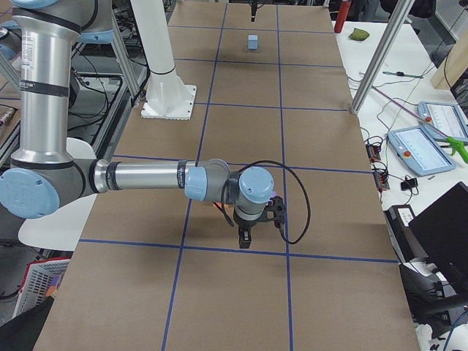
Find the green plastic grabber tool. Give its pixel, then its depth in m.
(455, 144), 1.328 m
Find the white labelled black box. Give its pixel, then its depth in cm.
(398, 219), 113.3 cm
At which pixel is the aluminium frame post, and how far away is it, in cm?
(383, 57), 115.0 cm
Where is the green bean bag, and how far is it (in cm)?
(358, 34), 203.6 cm
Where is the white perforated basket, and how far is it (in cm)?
(39, 274), 164.2 cm
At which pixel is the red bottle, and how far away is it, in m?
(343, 12), 1.967 m
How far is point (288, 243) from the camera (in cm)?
102.9
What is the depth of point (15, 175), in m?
0.548
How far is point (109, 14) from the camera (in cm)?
67.1
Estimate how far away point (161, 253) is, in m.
1.005
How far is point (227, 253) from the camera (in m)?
1.007
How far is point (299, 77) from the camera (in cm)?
162.5
